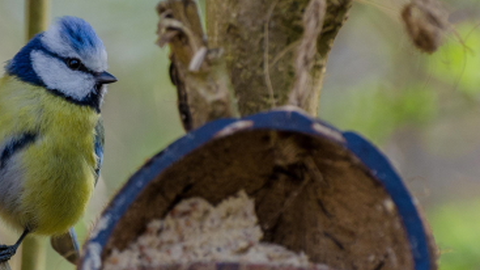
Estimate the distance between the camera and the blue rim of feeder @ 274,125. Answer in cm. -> 35.1 cm or so.
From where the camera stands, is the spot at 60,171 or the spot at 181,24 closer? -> Looks like the spot at 181,24.
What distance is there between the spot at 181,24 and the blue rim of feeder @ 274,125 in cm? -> Around 4.0 cm, point to point.
